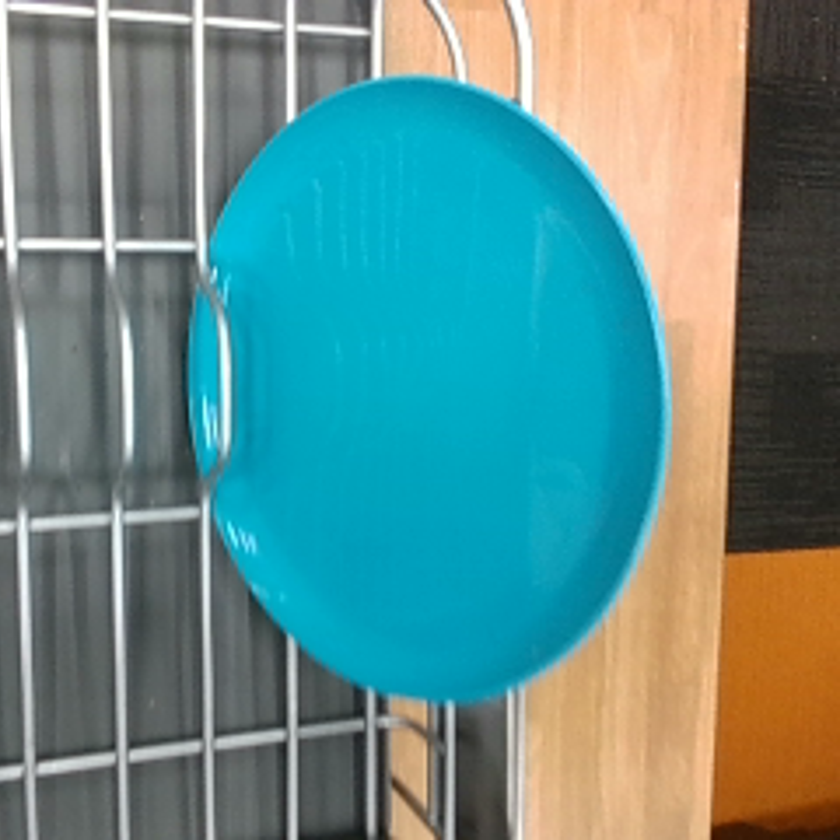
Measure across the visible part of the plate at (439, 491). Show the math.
Real size ~ 16.9 cm
Edges: (437, 78), (445, 697)
Size in the image = sqrt((445 - 437)**2 + (697 - 78)**2) = 619 px
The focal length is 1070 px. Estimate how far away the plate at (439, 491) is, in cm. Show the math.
Distance from the camera = focal length * real size / size in the image = 1070 * 16.9 / 619 = 29.2 cm
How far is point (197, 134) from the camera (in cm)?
34.6
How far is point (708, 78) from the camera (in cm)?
45.9
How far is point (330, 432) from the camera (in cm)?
33.9
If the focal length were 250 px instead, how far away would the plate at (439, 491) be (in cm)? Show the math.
Distance from the camera = focal length * real size / size in the image = 250 * 16.9 / 619 = 6.8 cm
